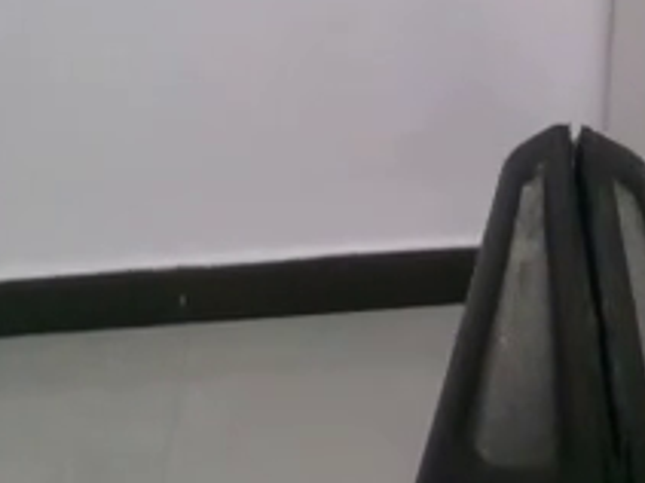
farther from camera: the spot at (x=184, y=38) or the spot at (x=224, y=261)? spot at (x=224, y=261)
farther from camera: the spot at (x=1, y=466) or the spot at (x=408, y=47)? spot at (x=1, y=466)
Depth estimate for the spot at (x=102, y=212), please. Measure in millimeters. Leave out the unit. 841
